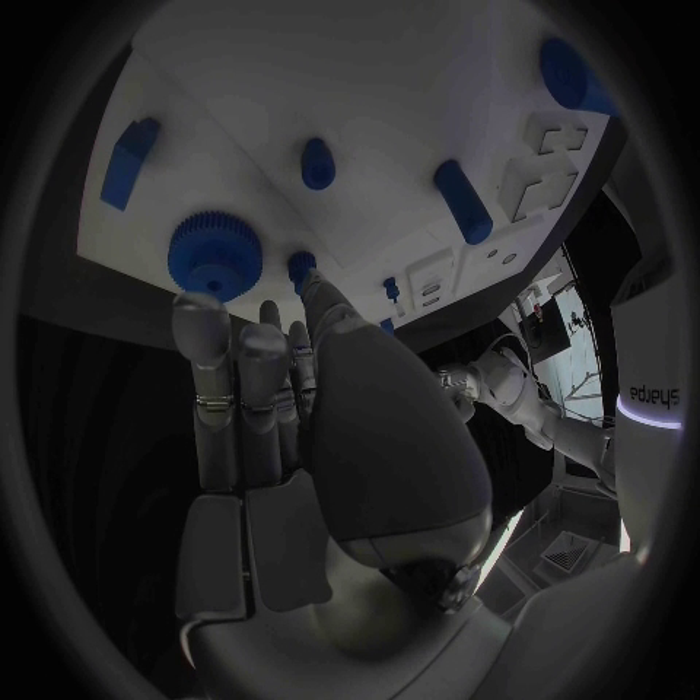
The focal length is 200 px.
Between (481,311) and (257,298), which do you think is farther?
(481,311)

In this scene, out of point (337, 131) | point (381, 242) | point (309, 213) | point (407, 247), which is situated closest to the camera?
point (337, 131)

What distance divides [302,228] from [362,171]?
0.050 metres

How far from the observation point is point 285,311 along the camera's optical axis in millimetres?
194

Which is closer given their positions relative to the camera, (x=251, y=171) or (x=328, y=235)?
(x=251, y=171)

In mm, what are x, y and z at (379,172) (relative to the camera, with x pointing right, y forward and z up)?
(17, 81, 69)

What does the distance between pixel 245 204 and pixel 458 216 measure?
0.110 metres

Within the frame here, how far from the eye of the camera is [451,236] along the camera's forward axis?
0.515 feet

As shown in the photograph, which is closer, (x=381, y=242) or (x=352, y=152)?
(x=352, y=152)

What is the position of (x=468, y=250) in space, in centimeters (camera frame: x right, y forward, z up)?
(12.8, 17.0, 8.3)

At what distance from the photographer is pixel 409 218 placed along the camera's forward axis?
0.112 m

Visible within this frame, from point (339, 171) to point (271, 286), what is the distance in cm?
10.0

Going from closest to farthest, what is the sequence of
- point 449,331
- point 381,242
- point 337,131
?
point 337,131 → point 381,242 → point 449,331

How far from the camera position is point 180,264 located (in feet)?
0.279

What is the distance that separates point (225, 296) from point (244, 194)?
0.056 m

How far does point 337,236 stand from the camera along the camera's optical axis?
0.374ft

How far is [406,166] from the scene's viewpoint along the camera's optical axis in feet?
0.261

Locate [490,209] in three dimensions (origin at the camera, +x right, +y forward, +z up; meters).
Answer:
(0.128, 0.128, 0.099)

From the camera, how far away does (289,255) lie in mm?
132

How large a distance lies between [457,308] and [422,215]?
30.2 cm

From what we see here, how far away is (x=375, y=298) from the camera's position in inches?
9.00

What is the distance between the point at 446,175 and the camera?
7.9cm

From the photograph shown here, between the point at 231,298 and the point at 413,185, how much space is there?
12.6 cm
